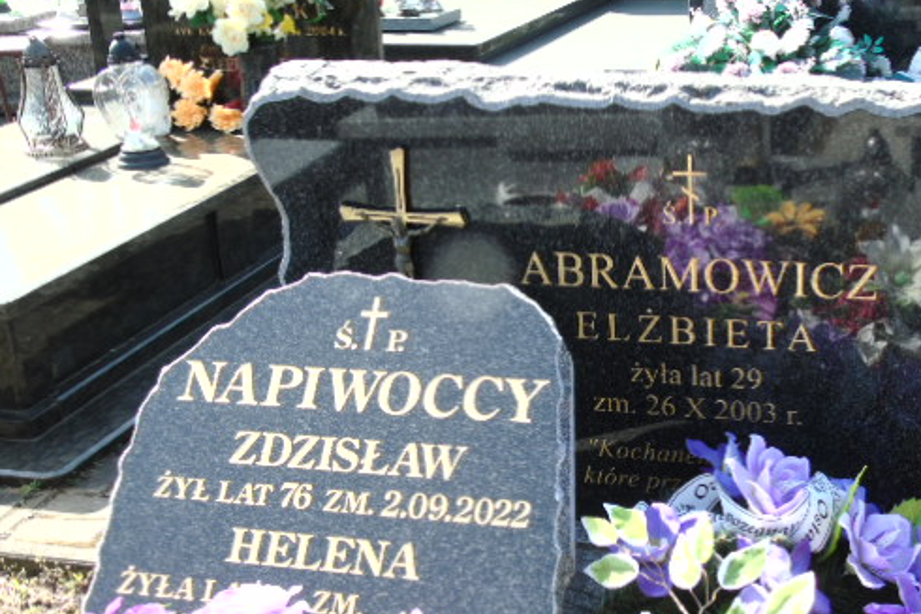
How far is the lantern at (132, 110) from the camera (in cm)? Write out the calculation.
Edge pixels: (114, 37), (166, 165)
True span ≈ 38.2 cm
Apparent span = √((166 − 114)² + (165 − 37)²) = 138 px
Focal length ≈ 1390 px
Distance from the camera = focal length × true span / apparent span = 1390 × 38.2 / 138 = 384.8 cm
